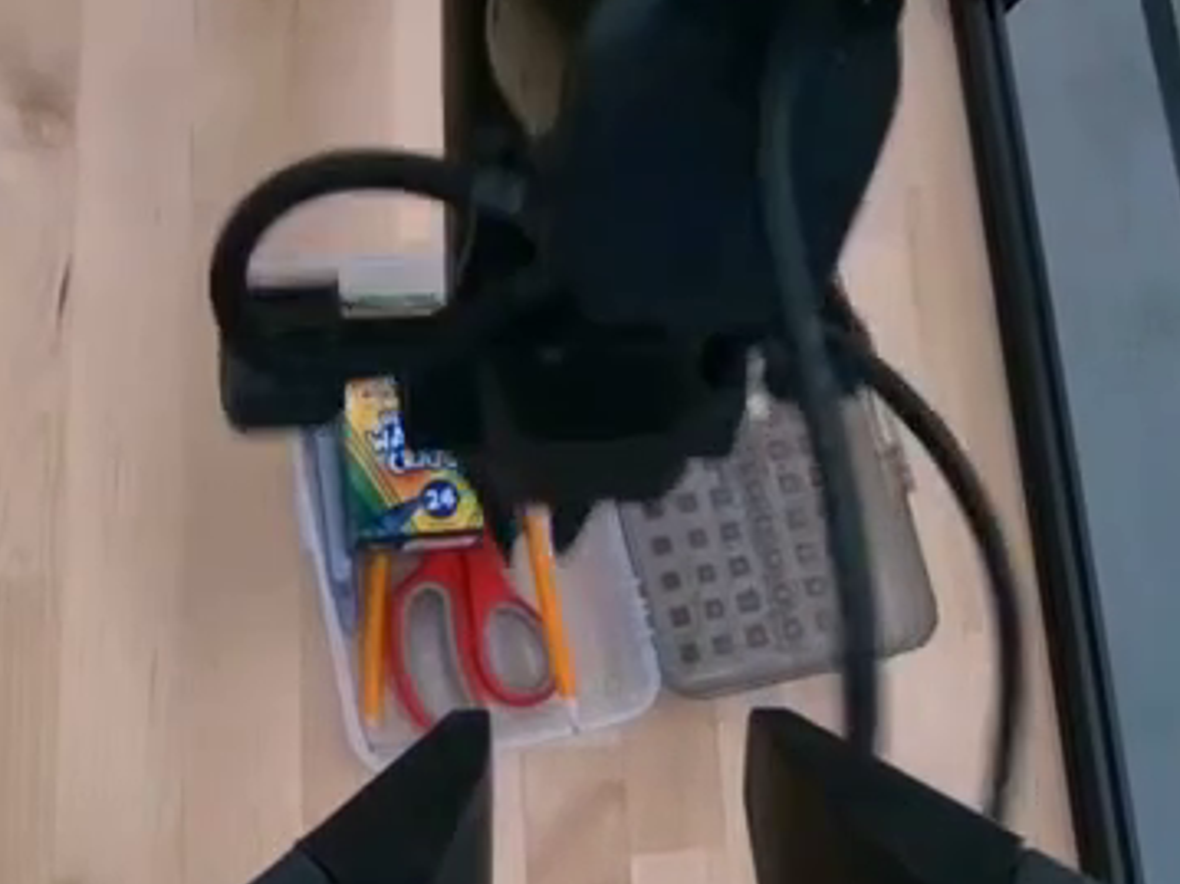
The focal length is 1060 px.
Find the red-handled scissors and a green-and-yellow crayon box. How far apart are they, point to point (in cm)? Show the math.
Red-handled scissors: pixel (468, 645), depth ~ 46.6 cm
Green-and-yellow crayon box: pixel (412, 494), depth ~ 43.3 cm
Difference across the image ~ 6.7 cm
Depth difference = 46.6 - 43.3 = 3.3 cm
Total distance = sqrt(difference across the image**2 + depth difference**2) = sqrt(6.7**2 + 3.3**2) = 7.5 cm
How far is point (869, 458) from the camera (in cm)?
54.4
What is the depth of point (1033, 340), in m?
0.587
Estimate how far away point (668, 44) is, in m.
0.174
